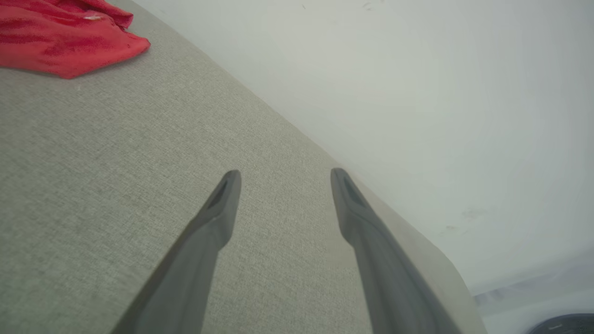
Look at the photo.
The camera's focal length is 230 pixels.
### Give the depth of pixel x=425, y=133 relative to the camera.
about 636 mm

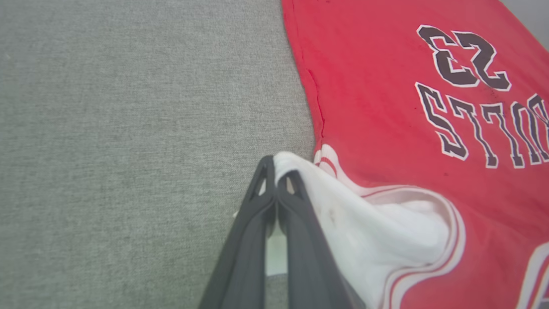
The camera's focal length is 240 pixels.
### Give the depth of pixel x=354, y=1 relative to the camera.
about 245 mm

